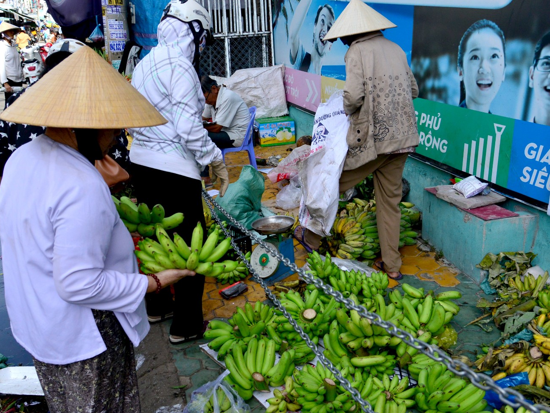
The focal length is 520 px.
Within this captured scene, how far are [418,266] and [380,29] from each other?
223cm

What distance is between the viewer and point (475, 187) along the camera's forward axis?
15.7 feet

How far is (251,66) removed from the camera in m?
11.0

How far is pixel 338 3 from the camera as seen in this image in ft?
25.8

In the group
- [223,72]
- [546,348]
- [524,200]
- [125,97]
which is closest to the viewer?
[125,97]

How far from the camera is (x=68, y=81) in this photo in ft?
6.80

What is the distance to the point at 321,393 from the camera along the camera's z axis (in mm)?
2923

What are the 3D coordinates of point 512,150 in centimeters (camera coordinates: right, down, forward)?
(207, -49, 451)

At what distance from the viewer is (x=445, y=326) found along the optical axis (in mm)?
3737

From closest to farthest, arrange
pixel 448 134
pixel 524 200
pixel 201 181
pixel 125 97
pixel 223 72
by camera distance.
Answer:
pixel 125 97 → pixel 201 181 → pixel 524 200 → pixel 448 134 → pixel 223 72

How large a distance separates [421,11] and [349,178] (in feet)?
7.27

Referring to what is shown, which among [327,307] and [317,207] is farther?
[317,207]

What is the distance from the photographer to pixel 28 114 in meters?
1.95

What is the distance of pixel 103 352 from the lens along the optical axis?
218 cm

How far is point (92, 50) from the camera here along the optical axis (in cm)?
223

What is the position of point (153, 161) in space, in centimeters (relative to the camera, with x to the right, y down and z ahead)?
(-81, -30, 357)

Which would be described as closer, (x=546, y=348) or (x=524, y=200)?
(x=546, y=348)

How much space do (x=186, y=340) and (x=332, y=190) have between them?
183cm

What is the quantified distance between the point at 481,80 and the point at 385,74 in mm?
1093

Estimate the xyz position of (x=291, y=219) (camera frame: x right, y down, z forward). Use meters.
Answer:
(0.16, 0.12, 4.80)

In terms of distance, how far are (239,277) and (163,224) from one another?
1.84m

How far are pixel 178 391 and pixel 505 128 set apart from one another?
347 centimetres

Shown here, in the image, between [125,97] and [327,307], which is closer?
[125,97]
